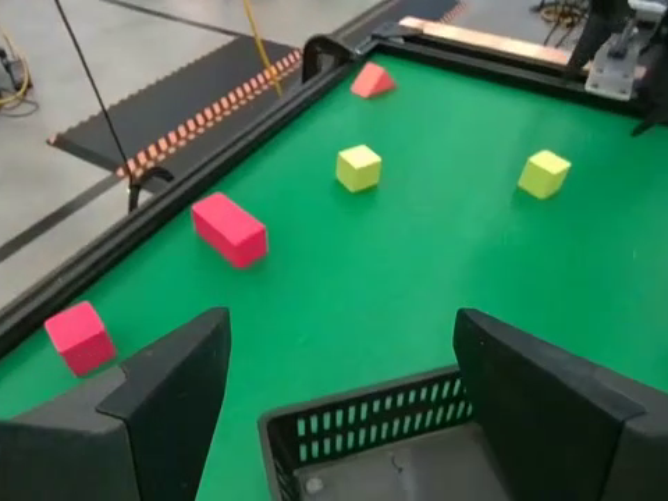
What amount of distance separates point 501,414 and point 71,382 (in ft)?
0.94

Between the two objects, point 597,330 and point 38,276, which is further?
point 38,276

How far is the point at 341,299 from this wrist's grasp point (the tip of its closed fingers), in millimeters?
237

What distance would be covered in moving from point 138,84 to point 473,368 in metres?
2.65

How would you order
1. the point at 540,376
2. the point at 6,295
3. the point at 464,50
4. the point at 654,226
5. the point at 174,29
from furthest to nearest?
the point at 174,29 → the point at 6,295 → the point at 464,50 → the point at 654,226 → the point at 540,376

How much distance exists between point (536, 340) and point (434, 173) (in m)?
0.40

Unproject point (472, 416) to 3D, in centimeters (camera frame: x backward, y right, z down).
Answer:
(-27.8, 8.3, 10.1)

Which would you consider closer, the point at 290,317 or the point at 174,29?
the point at 290,317

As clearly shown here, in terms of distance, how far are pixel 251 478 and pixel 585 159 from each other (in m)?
0.46

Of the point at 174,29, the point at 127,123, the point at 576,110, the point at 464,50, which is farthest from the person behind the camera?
the point at 174,29

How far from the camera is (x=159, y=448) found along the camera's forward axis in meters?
0.07

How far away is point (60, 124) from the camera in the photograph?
2050 millimetres

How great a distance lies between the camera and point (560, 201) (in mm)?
445

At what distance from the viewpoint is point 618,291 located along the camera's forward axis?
368mm

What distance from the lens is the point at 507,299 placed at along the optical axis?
35.6 centimetres

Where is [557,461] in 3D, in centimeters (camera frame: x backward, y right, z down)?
(-7.3, 3.5, 3.3)

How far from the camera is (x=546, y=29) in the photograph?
10.124 ft

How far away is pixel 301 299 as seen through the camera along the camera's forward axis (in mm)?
344

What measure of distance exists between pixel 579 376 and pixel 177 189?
38.3 cm

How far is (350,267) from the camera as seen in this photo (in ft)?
1.21

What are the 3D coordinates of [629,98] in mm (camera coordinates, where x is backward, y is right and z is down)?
(-567, 355, -184)

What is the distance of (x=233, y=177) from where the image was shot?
1.462 ft

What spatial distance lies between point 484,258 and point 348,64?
0.35 metres

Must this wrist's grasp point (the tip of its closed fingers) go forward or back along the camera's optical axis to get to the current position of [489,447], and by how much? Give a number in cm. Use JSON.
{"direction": "forward", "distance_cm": 16.0}

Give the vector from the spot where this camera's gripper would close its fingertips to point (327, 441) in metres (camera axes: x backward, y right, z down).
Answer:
(-0.144, -0.006, 0.088)

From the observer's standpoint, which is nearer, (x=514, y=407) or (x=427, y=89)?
(x=514, y=407)

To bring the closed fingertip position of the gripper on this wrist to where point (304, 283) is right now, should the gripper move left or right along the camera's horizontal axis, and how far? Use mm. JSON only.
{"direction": "left", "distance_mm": 27}
